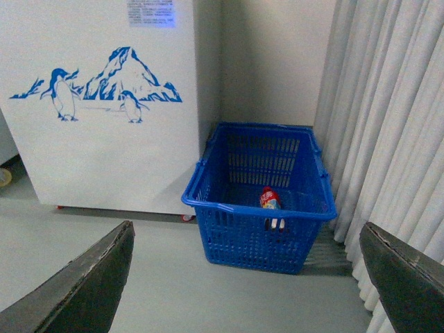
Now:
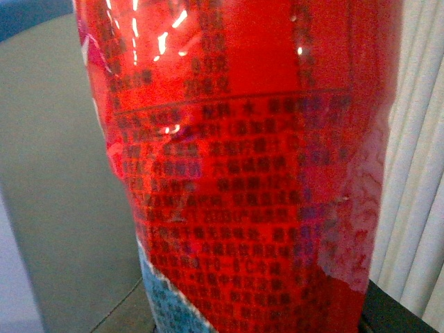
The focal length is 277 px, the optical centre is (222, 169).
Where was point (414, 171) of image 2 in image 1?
out of view
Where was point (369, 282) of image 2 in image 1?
on the gripper
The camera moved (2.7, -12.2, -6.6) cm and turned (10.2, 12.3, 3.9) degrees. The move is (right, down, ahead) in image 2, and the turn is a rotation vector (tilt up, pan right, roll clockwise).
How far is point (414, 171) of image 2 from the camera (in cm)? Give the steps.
In image 1: out of view, so can't triangulate
Depth ≈ 42.2 cm
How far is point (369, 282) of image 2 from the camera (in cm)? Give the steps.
In image 1: it moves with the camera, so can't triangulate
Depth ≈ 7.6 cm
